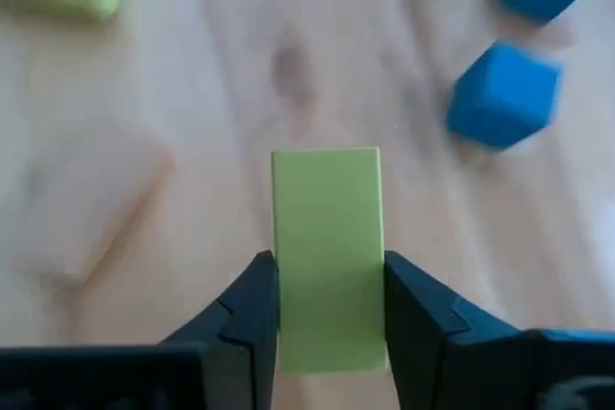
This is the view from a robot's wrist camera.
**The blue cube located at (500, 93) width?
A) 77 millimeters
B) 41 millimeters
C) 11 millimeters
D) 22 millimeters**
B

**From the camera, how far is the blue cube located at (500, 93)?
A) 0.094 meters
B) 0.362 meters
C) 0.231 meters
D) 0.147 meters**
D

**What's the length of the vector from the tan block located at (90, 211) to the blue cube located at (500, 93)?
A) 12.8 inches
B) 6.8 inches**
B

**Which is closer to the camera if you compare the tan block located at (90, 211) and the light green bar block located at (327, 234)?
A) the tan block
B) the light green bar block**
B

